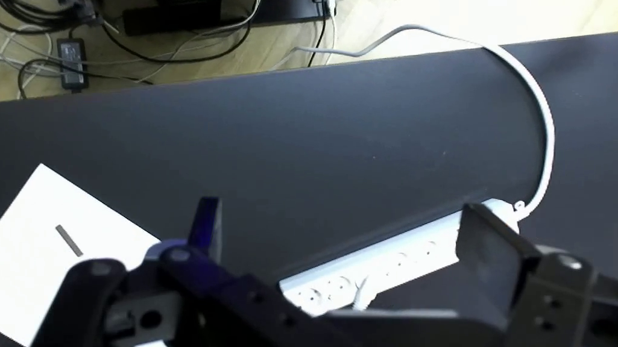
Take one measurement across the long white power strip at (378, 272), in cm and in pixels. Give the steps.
Physical size: about 5.9 cm
Edges: (368, 246), (385, 289)
Apparent size = sqrt((385 - 368)^2 + (289 - 246)^2) = 46 px
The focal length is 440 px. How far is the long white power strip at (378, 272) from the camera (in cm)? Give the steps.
Distance = focal length * physical size / apparent size = 440 * 5.9 / 46 = 56.4 cm
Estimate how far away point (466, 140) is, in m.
0.604
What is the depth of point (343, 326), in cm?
9.3
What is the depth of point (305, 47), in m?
1.363
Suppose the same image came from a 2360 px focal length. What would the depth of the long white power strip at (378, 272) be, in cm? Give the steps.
Distance = focal length * physical size / apparent size = 2360 * 5.9 / 46 = 302.7 cm
